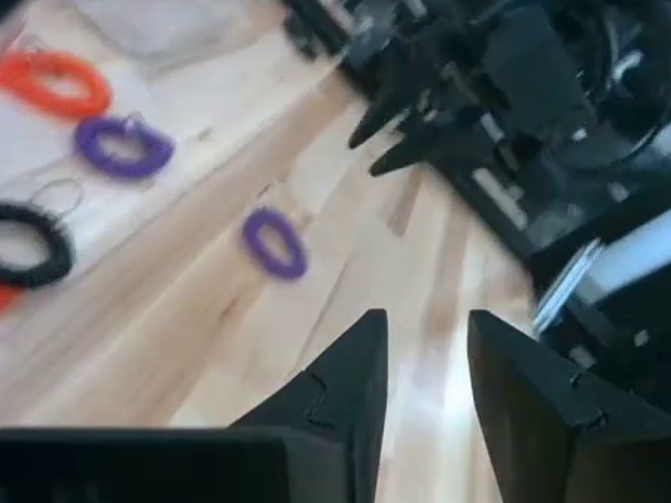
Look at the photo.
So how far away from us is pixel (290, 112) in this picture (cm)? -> Roughly 47.6 cm from the viewpoint.
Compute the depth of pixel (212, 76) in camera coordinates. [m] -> 0.417 m from the camera.
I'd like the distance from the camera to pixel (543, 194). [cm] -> The depth is 29.2 cm.
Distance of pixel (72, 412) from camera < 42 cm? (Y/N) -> Y
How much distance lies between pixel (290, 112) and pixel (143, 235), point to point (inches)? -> Somewhere around 9.4 in.
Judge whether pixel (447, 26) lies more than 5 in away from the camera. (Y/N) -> Y
